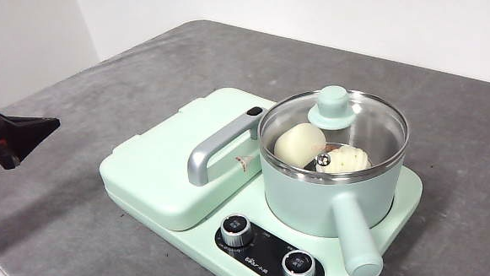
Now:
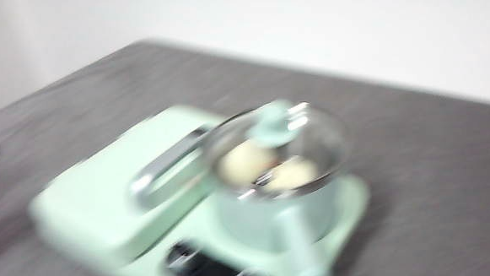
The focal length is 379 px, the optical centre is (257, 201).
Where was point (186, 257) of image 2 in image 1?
[239, 231]
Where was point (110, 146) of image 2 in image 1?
[169, 120]
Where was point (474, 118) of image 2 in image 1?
out of view
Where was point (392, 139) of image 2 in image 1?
[452, 131]
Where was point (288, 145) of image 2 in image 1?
[345, 130]
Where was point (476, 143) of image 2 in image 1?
out of view
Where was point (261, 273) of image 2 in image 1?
[312, 254]
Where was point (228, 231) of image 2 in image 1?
[279, 211]
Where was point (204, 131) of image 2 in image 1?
[262, 110]
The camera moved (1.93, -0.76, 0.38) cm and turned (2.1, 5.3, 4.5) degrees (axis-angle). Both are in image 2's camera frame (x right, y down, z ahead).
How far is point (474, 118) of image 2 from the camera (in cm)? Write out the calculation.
In image 1: out of view, so can't triangulate
Estimated depth ≈ 66.4 cm
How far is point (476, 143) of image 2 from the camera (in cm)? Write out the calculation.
In image 1: out of view, so can't triangulate
Estimated depth ≈ 61.6 cm
